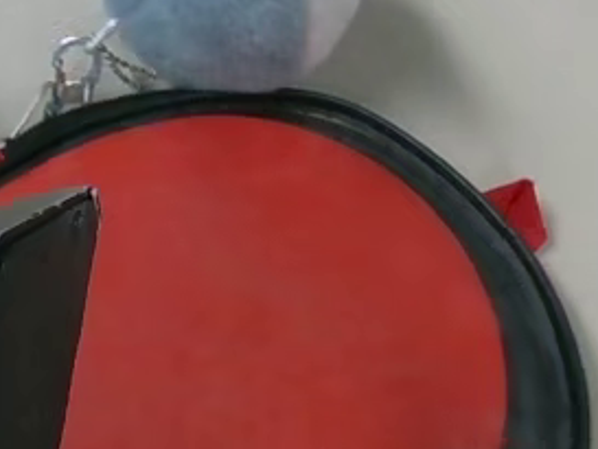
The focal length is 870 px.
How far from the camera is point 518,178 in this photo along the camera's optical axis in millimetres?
267

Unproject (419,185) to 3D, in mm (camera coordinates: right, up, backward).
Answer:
(34, 11, -245)

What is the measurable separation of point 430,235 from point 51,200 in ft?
0.508

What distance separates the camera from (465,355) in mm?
225

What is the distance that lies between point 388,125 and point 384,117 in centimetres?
1.8

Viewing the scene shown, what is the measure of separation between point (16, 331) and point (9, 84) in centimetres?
20.4

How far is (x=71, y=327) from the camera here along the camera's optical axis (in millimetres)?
95

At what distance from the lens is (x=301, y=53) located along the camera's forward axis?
227 mm

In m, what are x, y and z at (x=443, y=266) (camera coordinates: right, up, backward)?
(0.038, -0.011, -0.234)

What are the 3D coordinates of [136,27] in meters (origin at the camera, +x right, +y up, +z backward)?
(-0.043, 0.053, -0.228)

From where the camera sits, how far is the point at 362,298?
0.749 ft

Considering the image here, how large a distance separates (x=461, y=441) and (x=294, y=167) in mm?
82

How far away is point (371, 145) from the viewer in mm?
248

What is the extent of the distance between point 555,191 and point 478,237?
41 millimetres

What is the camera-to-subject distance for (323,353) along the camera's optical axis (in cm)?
22.2

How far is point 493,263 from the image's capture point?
0.779 ft

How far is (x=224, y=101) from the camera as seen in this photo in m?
0.246
